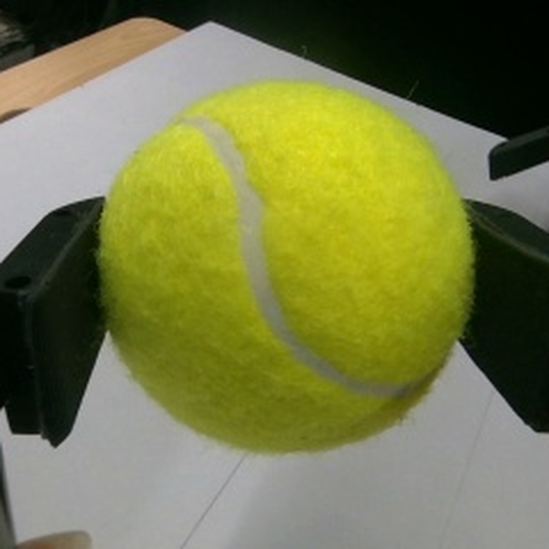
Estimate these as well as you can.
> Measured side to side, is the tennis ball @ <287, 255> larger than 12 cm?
No
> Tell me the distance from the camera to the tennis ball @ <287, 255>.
About 5.9 cm
